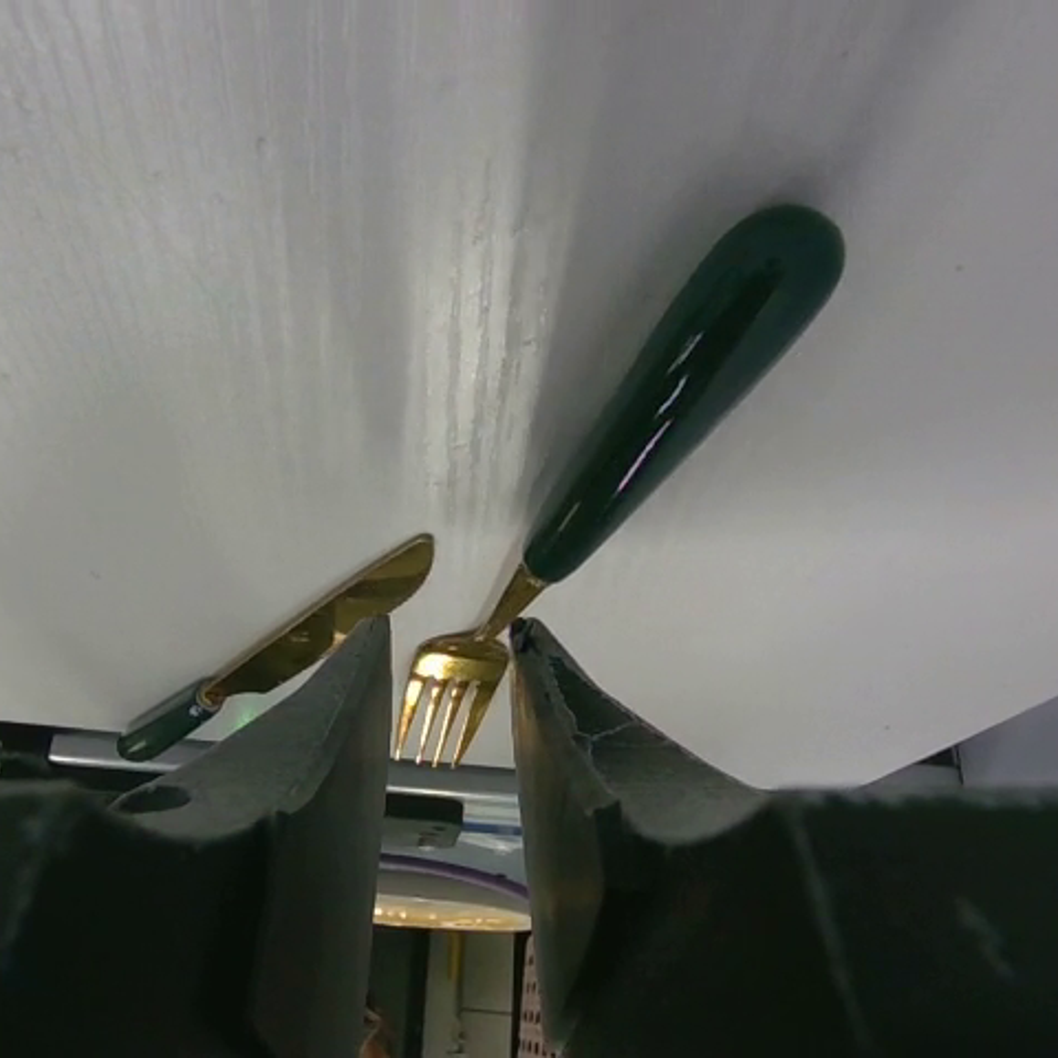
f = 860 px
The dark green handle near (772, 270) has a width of 13 mm.
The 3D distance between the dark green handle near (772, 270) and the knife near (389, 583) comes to 109 mm.
